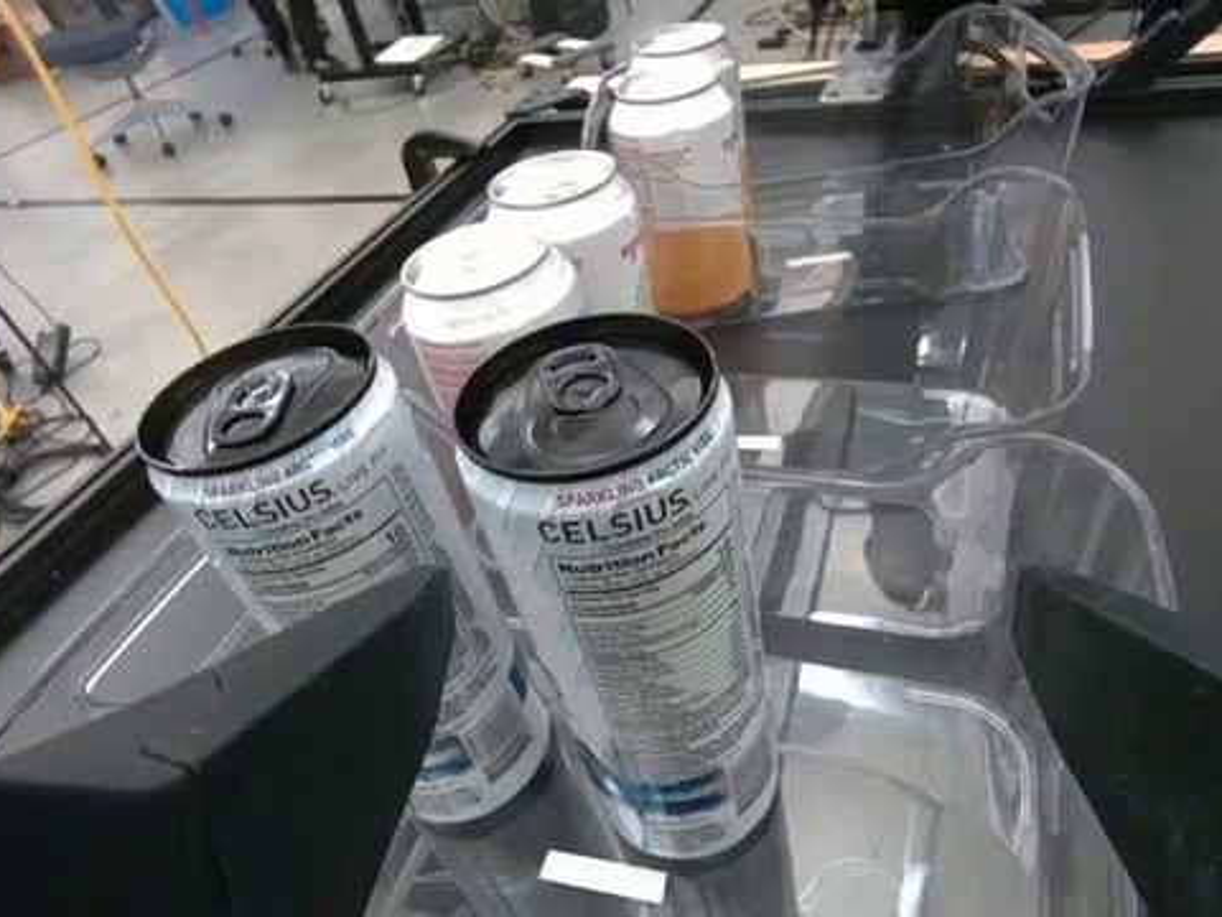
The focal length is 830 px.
How wide is the can near (x=594, y=408) where the fingers would close on it? No need to be exact.

I'd say 0.05 m.

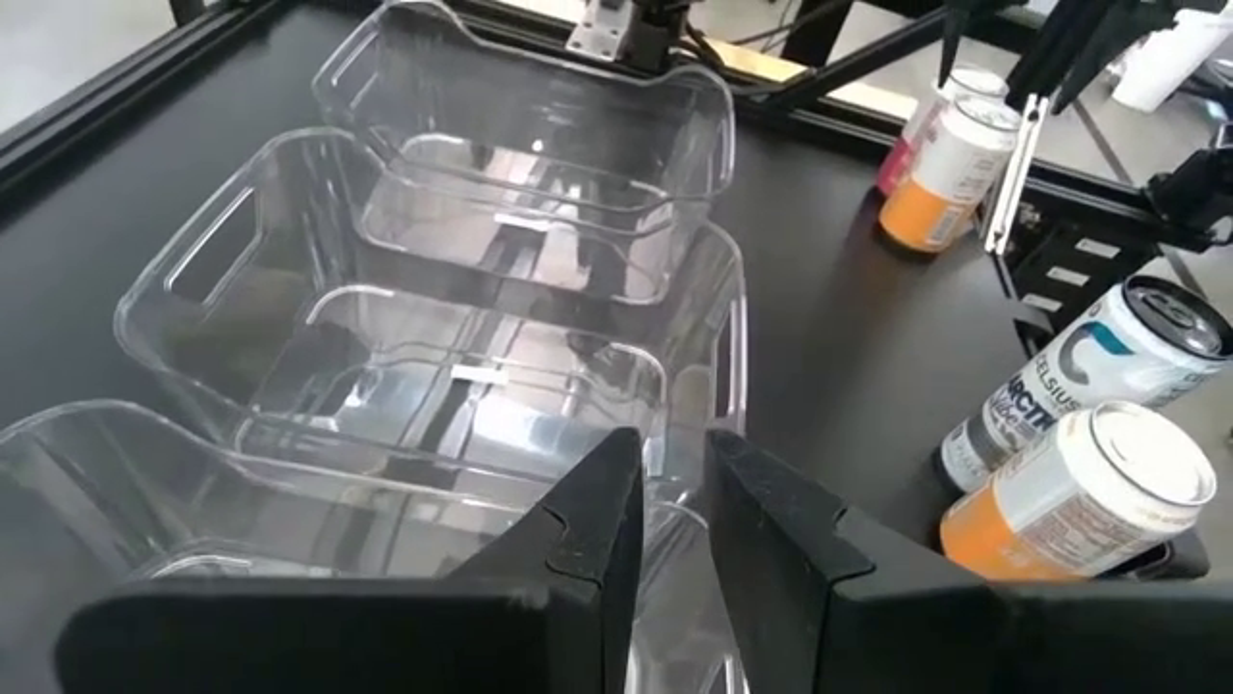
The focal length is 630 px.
How wide is the orange can near (x=973, y=133) where the fingers would close on it? No need to be exact.

I'd say 0.06 m.

